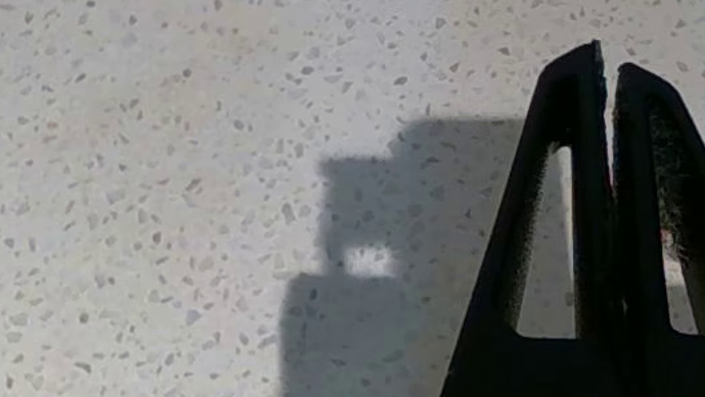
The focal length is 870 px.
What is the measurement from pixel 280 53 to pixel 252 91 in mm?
16

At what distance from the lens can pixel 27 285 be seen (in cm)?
28.8

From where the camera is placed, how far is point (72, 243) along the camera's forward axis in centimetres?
28.9

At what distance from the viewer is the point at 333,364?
266mm

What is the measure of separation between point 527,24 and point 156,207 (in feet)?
0.435

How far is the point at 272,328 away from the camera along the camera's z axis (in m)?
0.272

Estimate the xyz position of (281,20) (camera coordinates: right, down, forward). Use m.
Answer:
(-0.023, -0.060, 0.301)

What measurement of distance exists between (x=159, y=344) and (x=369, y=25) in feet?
0.391

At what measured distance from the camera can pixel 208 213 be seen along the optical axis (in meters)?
0.285

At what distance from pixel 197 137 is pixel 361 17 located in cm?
6.6

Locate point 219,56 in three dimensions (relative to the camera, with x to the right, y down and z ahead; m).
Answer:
(-0.043, -0.047, 0.300)

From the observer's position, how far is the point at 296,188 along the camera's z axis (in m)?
0.283

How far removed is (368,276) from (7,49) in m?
0.145

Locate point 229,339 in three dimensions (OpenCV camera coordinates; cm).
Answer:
(-3.4, 4.1, 27.3)

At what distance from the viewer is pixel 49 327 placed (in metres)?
0.283

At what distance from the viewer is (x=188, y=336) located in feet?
0.903

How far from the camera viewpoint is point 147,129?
11.67 inches
